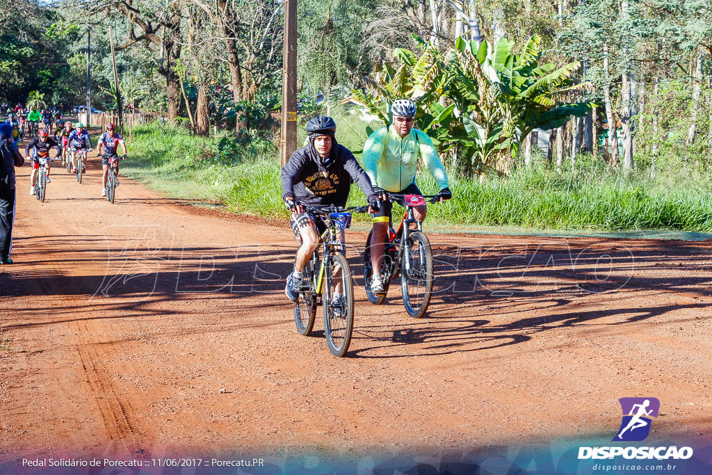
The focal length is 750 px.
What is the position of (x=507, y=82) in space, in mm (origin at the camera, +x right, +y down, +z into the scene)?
(3777, -3855, 18625)

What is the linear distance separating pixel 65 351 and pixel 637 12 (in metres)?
21.9

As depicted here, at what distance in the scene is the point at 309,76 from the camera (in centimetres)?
4438

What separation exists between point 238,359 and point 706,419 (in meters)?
3.58

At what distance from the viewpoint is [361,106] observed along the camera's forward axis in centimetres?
2172

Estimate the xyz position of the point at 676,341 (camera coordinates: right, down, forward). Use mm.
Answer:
(2937, 957, 6871)

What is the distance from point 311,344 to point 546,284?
4.09 meters

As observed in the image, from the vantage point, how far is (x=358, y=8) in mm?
42625

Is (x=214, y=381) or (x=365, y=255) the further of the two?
(x=365, y=255)

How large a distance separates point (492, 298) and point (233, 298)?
120 inches

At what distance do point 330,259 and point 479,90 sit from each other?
1332 cm

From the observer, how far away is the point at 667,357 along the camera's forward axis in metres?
6.36

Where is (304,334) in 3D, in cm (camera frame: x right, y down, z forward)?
(-49, 94, 721)

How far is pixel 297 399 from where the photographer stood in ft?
17.5

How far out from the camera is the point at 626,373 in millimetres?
5887

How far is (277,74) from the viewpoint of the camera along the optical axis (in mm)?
55938

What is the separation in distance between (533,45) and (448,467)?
16.8 meters

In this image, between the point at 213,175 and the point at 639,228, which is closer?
the point at 639,228

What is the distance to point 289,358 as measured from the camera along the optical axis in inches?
252

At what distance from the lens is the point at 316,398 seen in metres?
5.36

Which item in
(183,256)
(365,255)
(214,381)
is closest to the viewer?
(214,381)

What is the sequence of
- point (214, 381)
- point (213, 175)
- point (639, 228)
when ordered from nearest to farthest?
1. point (214, 381)
2. point (639, 228)
3. point (213, 175)

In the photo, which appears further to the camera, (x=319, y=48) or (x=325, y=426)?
(x=319, y=48)
